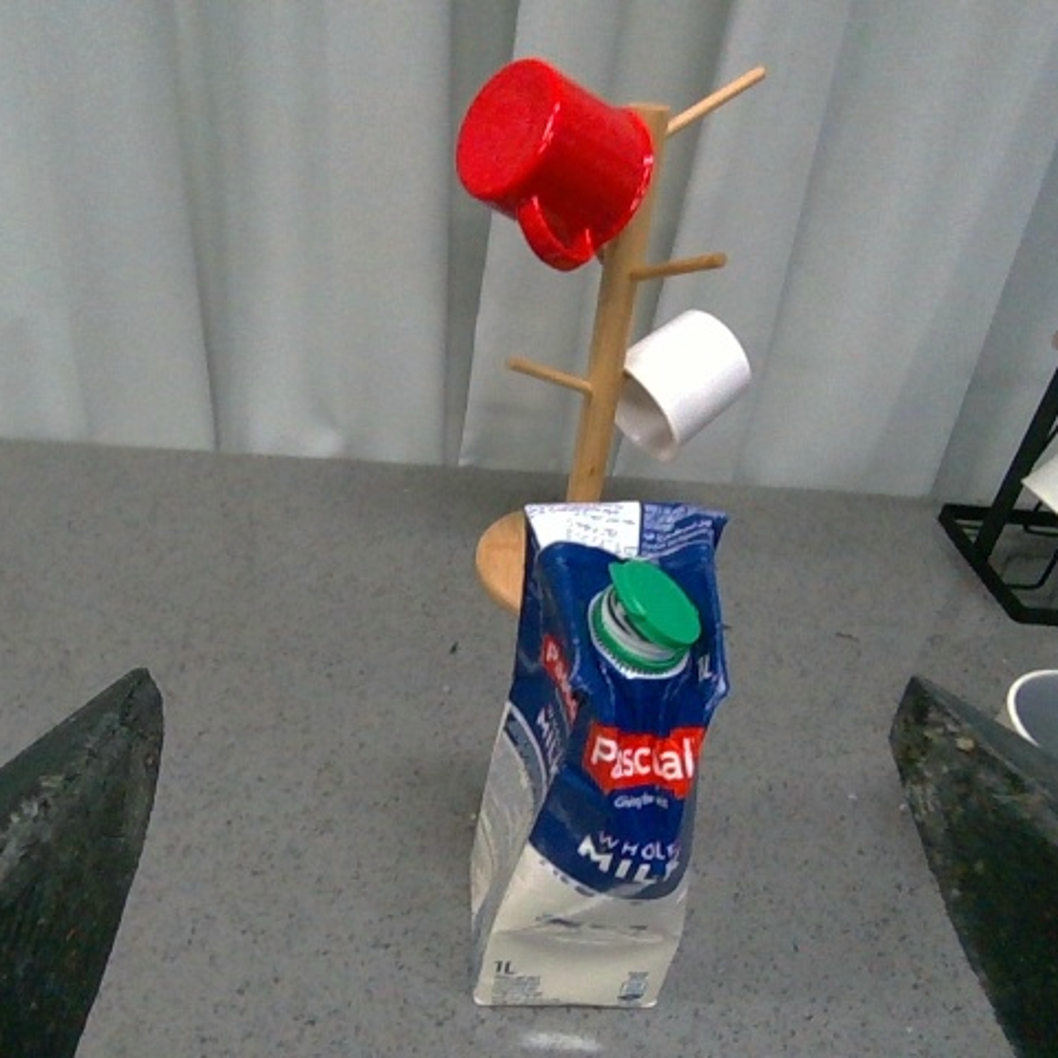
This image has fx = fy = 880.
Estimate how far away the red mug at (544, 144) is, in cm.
41.8
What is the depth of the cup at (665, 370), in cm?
52.3
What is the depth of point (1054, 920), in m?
0.08
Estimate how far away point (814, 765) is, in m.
0.47
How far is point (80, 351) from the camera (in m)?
0.67
